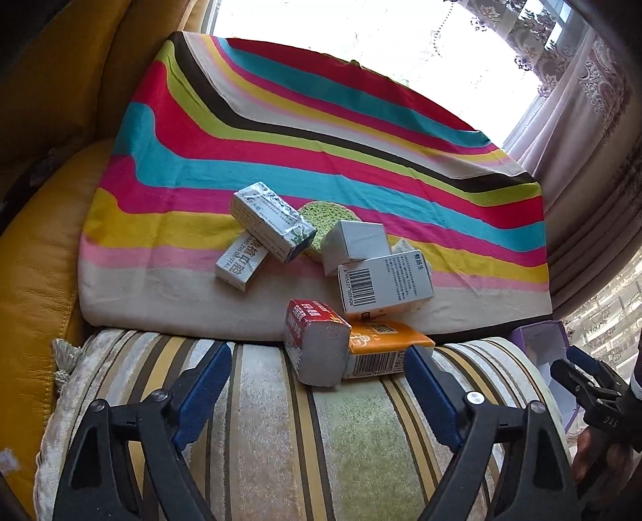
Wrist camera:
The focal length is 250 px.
<question>Sweeping your gaze up the frame from its lower edge, which would you notice first, the orange pack or the green sponge?</question>
<answer>the orange pack</answer>
<question>After exchanging the two side halves of this picture, would the left half contain the part of the striped cloth at (219, 116)?</question>
<answer>no</answer>
